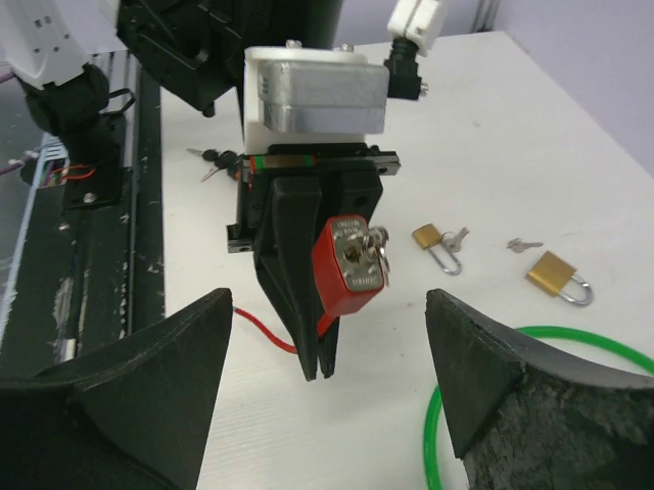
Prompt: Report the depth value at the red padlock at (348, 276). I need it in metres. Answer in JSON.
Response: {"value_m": 0.147}

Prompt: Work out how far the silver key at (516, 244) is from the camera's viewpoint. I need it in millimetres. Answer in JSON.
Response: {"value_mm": 504}

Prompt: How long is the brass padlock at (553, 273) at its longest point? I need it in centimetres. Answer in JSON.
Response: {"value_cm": 7.3}

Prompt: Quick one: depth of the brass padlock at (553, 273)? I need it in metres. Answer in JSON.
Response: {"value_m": 0.465}

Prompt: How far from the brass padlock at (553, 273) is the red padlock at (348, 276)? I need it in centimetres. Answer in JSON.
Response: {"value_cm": 40.7}

